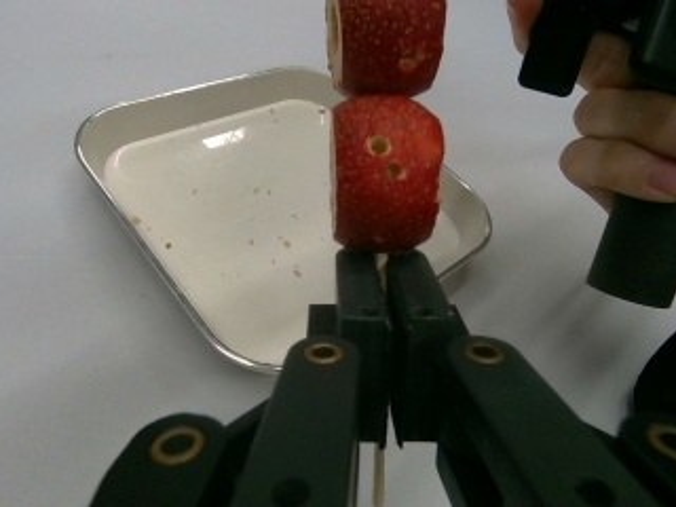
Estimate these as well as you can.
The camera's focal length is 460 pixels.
[request] If you measured the fruit seen at column 387, row 153 with a tape, what would you get along its longest side? Reply in plain English.
[reply] It's 1.2 in long.
[request] The fruit seen at column 387, row 153 width? Reply in plain English.
[reply] My estimate is 0.8 in.
[request] Next: the metal tray or the fruit seen at column 387, row 153, which is closer to the camera? Reply in plain English.
[reply] the fruit
[request] How far is the metal tray seen at column 203, row 157 to the fruit seen at column 387, row 153? Reply in plain English.
[reply] It's about 6.2 in.
